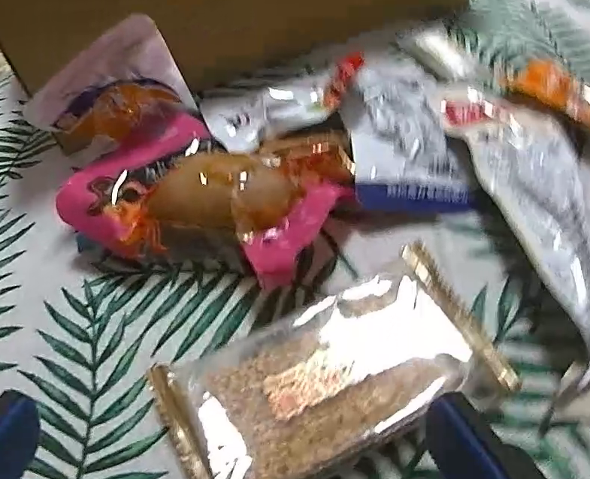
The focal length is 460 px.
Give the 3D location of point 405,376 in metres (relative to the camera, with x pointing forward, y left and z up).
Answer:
(0.132, -0.034, -0.041)

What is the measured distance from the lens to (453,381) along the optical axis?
13.1cm

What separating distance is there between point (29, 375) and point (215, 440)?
0.310 ft

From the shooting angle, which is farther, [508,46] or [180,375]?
[508,46]

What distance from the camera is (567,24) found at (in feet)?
0.937

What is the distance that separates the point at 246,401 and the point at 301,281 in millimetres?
59

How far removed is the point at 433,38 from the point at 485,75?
4.2cm

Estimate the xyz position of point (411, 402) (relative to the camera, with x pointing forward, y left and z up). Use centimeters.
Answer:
(12.8, -3.6, -4.8)

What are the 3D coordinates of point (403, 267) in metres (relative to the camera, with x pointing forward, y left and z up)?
(0.157, -0.038, -0.009)

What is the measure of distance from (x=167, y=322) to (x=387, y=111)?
0.134 metres

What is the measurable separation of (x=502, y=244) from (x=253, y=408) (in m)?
0.119

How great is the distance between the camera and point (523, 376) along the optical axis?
0.471ft

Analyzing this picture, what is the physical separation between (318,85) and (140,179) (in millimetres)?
121

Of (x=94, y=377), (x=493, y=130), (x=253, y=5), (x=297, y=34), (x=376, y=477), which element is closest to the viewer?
(x=376, y=477)

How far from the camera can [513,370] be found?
146 mm

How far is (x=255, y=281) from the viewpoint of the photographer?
181mm

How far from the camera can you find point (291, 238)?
6.16 inches

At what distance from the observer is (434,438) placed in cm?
10.8

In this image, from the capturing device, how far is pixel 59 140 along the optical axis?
23.7cm

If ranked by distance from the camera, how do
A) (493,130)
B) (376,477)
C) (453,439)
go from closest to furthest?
1. (453,439)
2. (376,477)
3. (493,130)

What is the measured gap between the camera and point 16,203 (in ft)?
0.746

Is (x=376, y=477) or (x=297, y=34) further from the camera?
(x=297, y=34)

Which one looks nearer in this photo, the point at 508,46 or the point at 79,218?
the point at 79,218
